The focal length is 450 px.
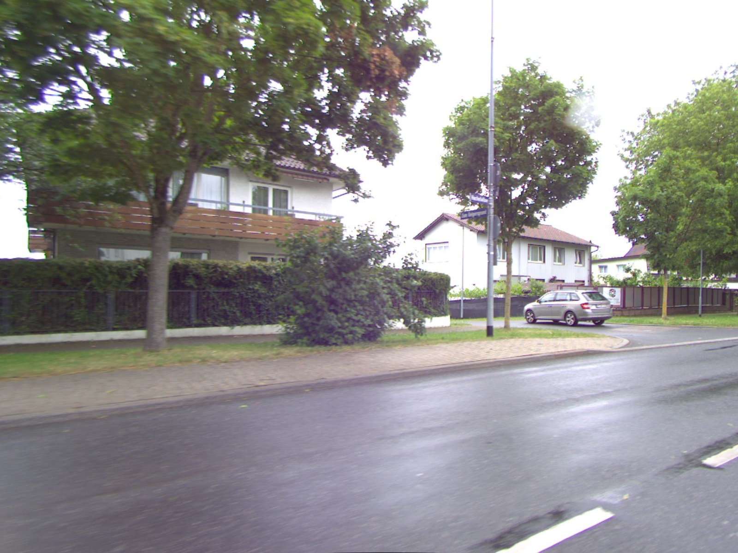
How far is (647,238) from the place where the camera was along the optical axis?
20019mm

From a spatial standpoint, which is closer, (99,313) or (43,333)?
(43,333)

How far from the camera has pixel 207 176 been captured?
59.5ft

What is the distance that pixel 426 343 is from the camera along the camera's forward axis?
29.1ft

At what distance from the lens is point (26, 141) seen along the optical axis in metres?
10.8

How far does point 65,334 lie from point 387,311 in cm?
761

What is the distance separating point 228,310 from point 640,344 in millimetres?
10692

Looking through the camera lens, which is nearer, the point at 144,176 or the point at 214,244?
the point at 144,176

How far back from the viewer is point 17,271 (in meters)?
10.6

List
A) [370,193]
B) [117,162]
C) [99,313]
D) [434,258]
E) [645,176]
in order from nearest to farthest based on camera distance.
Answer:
[117,162]
[370,193]
[99,313]
[645,176]
[434,258]

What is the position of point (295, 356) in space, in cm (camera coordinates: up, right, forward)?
(-126, -119, 743)

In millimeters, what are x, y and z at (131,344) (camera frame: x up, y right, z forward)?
(-1307, -4744, 9300)

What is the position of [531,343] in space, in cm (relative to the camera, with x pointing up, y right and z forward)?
(-130, 332, 911)

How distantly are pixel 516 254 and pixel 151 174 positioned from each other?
112ft

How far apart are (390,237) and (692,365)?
6.25 m

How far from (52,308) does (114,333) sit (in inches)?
55.5

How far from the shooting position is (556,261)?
41.7 metres

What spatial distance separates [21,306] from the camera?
418 inches

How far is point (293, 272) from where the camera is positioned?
32.5 feet

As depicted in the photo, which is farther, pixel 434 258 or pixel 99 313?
pixel 434 258

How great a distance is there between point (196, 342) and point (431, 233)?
1226 inches

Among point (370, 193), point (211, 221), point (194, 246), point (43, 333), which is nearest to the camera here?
point (370, 193)

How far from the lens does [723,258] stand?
24.8 m
